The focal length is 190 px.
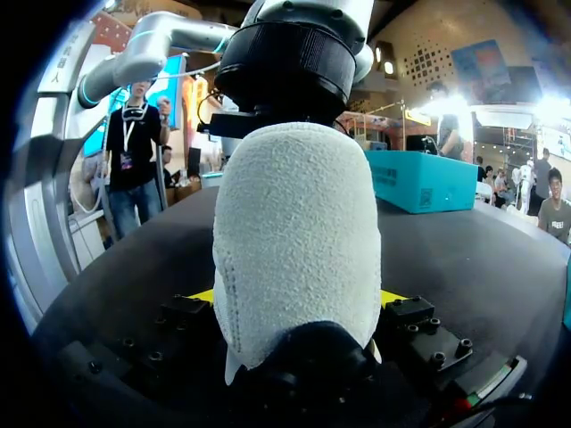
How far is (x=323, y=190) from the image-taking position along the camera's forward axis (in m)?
0.061

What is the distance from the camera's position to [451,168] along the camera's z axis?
342 millimetres

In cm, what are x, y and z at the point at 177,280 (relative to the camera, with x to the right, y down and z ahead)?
(-13.6, 6.9, 17.3)

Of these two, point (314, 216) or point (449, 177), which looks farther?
point (449, 177)

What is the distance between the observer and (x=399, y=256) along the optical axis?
216 mm

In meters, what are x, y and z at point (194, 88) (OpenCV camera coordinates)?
(-2.750, -3.455, 3.494)

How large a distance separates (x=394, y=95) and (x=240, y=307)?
7.150m

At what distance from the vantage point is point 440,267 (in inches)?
7.08

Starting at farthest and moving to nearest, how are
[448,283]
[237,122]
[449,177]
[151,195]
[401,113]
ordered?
[401,113] → [151,195] → [449,177] → [448,283] → [237,122]

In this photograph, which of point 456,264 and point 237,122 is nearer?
point 237,122

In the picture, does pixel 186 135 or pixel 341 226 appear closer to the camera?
pixel 341 226

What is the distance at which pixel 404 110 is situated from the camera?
4.555 meters

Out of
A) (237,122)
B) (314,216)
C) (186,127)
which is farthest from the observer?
(186,127)

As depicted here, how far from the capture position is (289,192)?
6.0 cm

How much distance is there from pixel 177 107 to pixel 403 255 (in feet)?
5.273

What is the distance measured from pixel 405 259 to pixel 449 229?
17.8 centimetres

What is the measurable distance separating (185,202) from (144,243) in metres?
0.310

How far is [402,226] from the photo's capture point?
1.008 feet

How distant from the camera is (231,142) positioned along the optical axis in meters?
1.760

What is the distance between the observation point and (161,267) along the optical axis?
0.634ft

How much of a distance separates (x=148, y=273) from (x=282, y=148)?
0.239 m

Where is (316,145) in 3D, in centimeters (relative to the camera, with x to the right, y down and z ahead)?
(0.6, -2.6, 6.2)

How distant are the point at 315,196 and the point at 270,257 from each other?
24 millimetres
